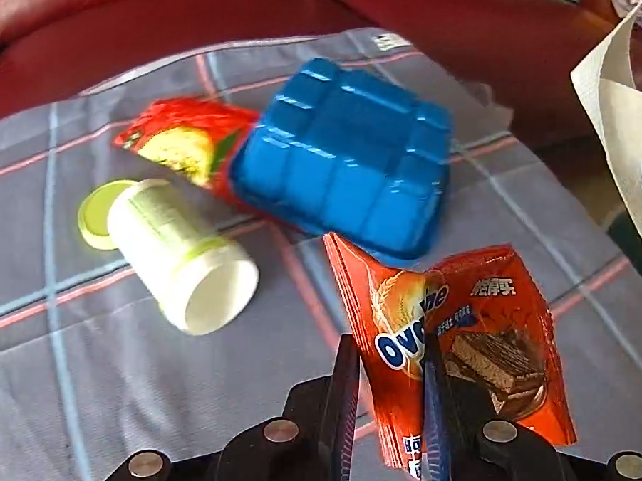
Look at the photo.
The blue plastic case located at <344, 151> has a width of 117 mm.
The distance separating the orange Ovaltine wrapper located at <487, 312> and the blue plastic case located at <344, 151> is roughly 139 mm.
